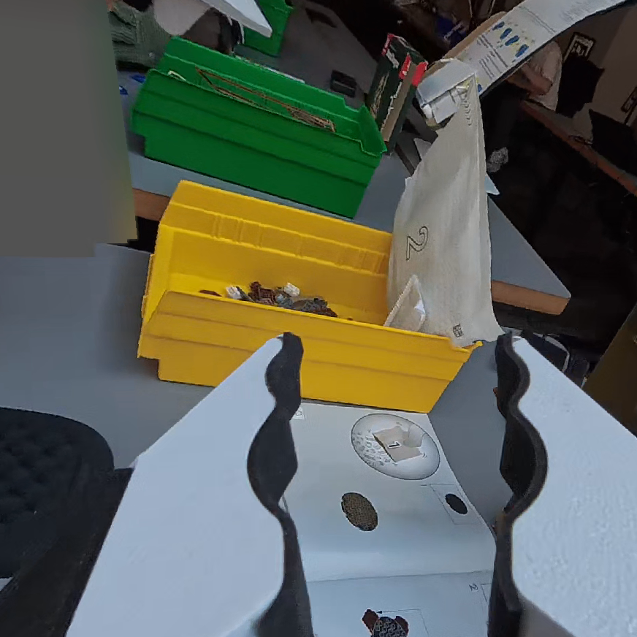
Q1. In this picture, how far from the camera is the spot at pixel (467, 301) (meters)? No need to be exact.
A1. approximately 0.51 meters

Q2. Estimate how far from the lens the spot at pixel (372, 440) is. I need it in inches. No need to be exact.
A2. approximately 21 inches

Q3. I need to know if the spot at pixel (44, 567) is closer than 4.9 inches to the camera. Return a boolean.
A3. true

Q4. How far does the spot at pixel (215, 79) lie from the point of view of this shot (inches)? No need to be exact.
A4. approximately 35 inches

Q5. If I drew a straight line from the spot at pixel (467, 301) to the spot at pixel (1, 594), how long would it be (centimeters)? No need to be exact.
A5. approximately 47 centimeters

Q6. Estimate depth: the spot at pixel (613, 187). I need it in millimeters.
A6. approximately 2339 millimeters

